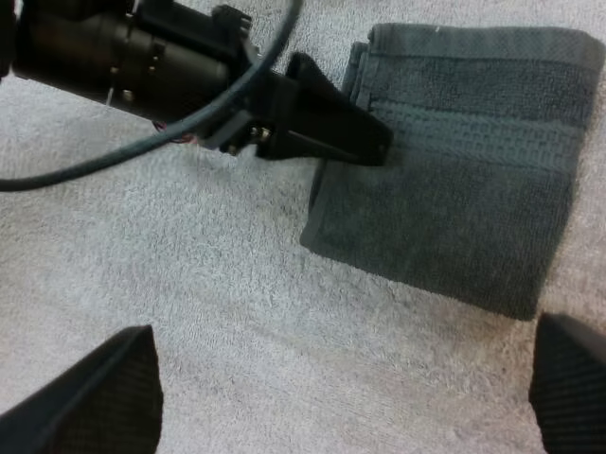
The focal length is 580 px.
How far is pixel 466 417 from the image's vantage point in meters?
0.335

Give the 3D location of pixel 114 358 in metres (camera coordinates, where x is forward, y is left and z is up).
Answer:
(0.094, 0.032, -0.020)

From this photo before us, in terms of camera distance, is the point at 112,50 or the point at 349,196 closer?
the point at 112,50

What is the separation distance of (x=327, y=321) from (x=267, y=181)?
0.352 ft

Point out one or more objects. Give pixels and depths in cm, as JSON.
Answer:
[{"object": "folded towel", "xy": [464, 189], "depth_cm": 35.0}]

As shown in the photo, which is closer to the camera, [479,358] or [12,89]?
[479,358]

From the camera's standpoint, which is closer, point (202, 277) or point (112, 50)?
point (112, 50)

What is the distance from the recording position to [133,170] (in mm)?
450

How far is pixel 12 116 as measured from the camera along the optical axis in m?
0.512

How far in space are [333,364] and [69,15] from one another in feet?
0.790

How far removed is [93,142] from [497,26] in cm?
31.7

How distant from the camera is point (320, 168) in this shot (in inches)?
15.29

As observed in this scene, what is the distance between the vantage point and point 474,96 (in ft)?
1.174

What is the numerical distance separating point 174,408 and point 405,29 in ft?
0.981

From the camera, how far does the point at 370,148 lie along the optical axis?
34.6cm

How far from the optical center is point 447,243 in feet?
1.143

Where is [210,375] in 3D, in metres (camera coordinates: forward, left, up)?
(0.393, 0.067, -0.095)

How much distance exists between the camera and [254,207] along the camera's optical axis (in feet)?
1.325
